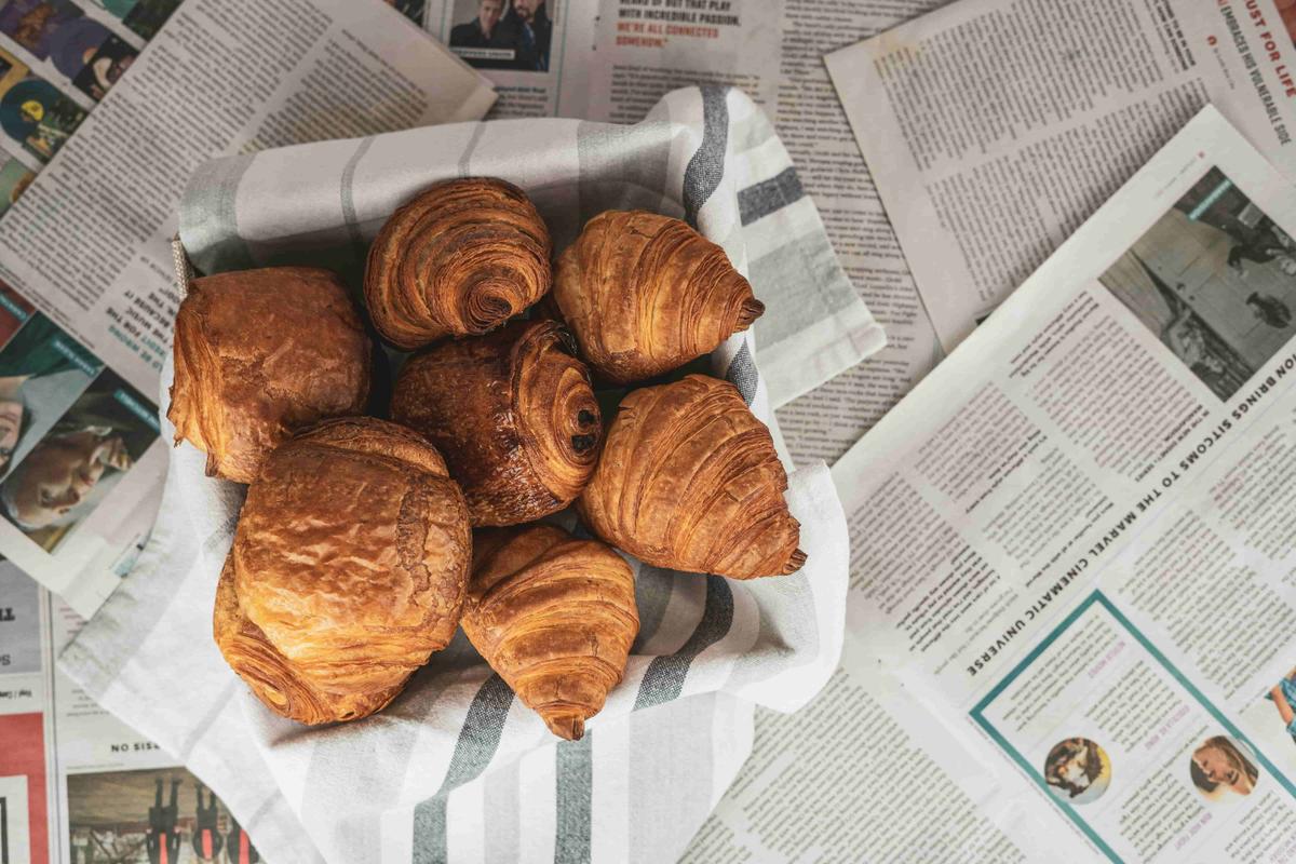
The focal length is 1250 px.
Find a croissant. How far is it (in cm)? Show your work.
Position in the image: (342, 570)
Edge pixels: (287, 715), (396, 426)
Apparent size = sqrt((396 - 287)**2 + (715 - 426)**2) = 309 px
Real size ~ 12.0 cm
Depth = focal length * real size / apparent size = 1250 * 12.0 / 309 = 48.5 cm
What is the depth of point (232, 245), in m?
0.597
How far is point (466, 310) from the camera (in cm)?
51.7
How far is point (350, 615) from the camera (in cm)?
47.4
